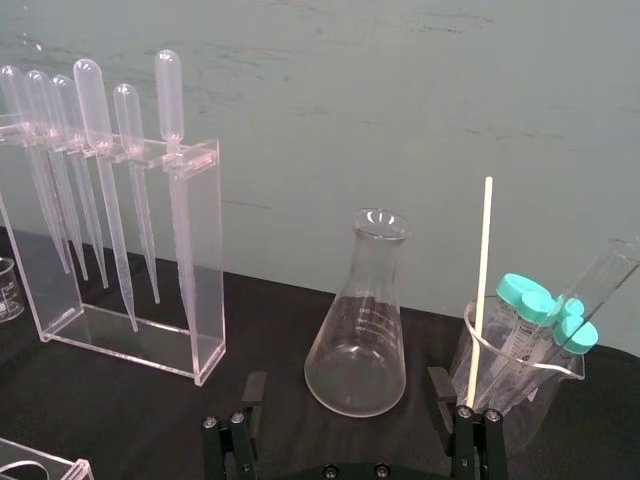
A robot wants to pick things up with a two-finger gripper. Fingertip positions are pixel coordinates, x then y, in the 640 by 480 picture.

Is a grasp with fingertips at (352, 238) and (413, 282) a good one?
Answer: Yes

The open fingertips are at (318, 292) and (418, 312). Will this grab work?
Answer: No

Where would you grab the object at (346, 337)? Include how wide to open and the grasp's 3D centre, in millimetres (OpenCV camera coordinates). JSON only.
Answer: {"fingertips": [[330, 262], [418, 278]], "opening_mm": 61, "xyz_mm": [34, 16, 270]}

